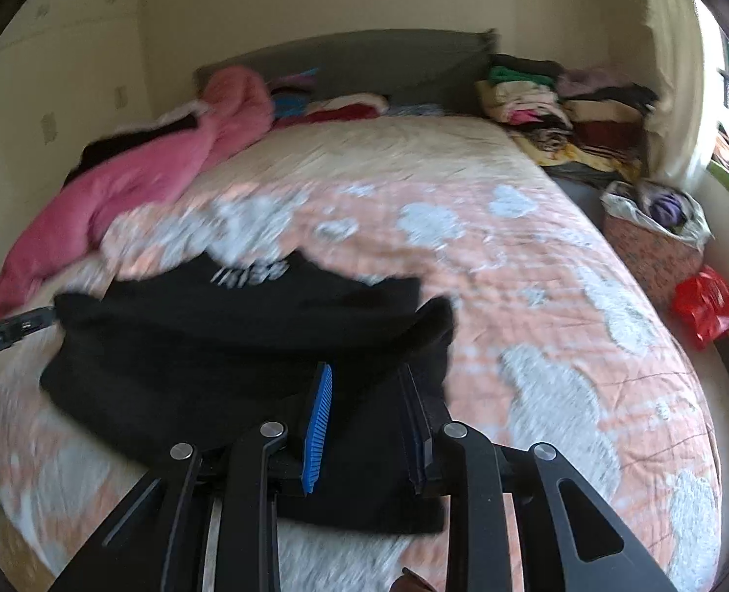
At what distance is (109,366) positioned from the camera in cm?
20.5

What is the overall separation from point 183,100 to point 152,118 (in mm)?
464

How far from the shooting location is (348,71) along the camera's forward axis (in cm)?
146.8

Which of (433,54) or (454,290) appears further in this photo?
(433,54)

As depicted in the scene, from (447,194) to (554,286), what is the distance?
0.289m

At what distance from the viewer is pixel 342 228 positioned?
0.414 m

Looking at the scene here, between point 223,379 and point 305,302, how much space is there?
107 millimetres

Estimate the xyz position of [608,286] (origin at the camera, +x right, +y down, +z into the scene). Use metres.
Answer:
(0.298, -0.012, 0.277)

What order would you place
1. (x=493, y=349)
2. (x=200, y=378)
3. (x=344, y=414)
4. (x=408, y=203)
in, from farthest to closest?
(x=408, y=203), (x=493, y=349), (x=200, y=378), (x=344, y=414)

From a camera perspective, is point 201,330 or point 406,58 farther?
point 406,58

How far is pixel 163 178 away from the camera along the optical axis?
23.71 inches

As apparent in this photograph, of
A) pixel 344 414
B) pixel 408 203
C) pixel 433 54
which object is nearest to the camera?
pixel 344 414

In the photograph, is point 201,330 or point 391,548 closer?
point 391,548

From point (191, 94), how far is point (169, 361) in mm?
2677

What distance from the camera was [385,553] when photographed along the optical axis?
0.398 ft

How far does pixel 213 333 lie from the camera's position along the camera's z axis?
0.246 metres

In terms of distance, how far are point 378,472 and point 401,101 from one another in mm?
1919

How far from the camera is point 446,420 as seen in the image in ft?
0.275

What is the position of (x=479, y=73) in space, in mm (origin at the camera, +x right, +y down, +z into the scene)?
(692, -1344, 1348)

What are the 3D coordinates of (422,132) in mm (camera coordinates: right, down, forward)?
(221, -620, 1004)

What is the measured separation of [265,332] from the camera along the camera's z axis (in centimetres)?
24.7

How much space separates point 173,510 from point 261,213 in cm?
49.8

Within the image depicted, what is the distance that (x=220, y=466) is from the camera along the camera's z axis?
6.4 cm
